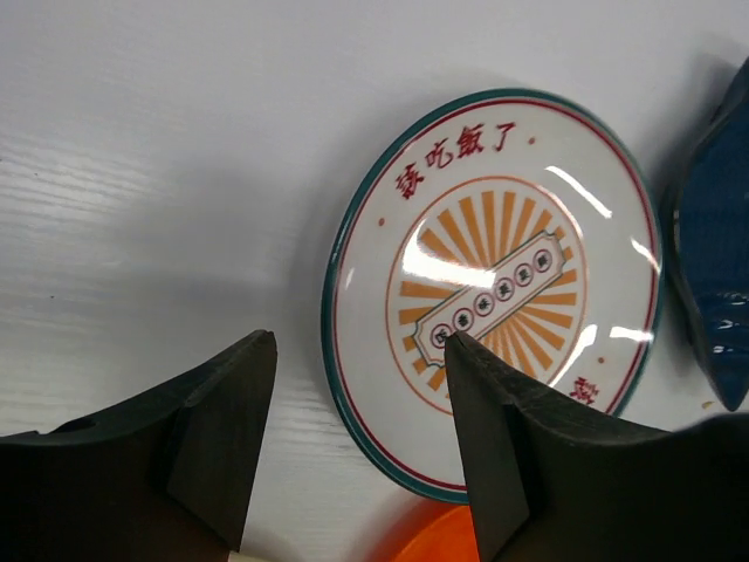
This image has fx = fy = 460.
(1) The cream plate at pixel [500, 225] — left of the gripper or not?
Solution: no
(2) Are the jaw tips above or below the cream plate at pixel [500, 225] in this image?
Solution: below
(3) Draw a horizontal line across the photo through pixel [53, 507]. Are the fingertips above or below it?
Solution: above
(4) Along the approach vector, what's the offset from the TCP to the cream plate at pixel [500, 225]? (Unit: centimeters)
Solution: 8.6 cm
